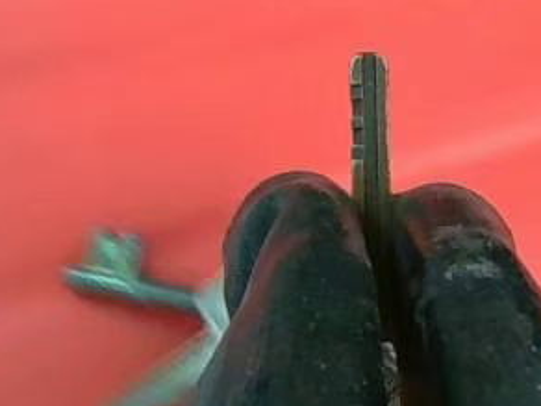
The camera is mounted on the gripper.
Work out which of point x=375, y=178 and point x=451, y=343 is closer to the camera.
Of the two, point x=375, y=178 and point x=451, y=343, the one nearest the camera is point x=451, y=343.
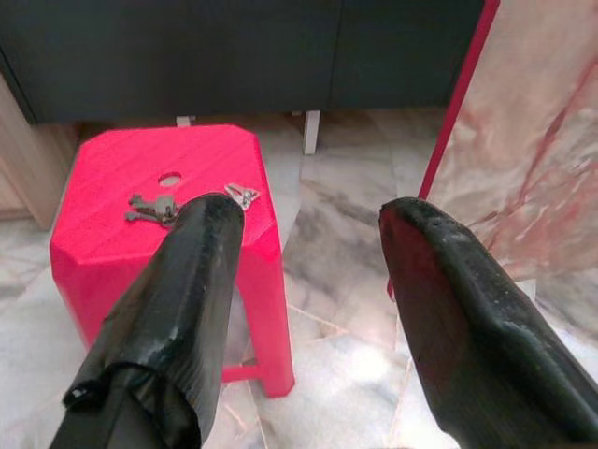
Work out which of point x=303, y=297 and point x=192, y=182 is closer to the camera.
Of the two, point x=303, y=297 and point x=192, y=182, the one nearest the camera is point x=192, y=182.
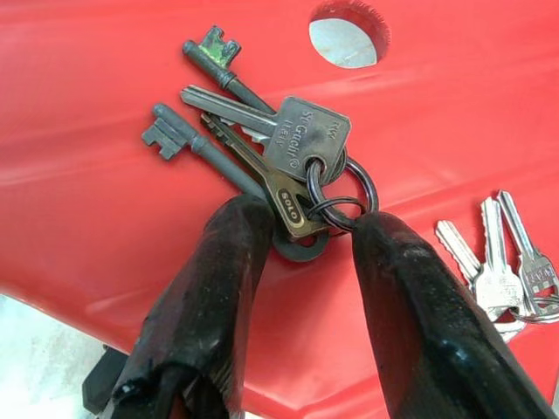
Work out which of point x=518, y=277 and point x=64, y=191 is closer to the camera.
Of the two, point x=518, y=277 and point x=64, y=191, the one nearest the camera is point x=64, y=191.
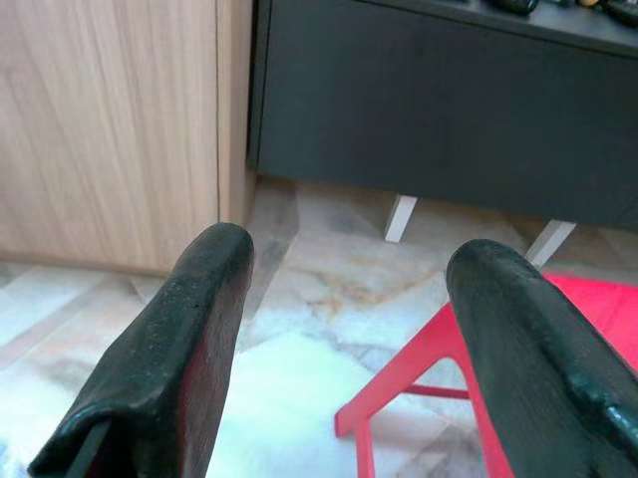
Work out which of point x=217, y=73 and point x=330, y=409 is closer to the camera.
Of the two, point x=217, y=73 and point x=330, y=409, the one nearest the camera is point x=217, y=73.
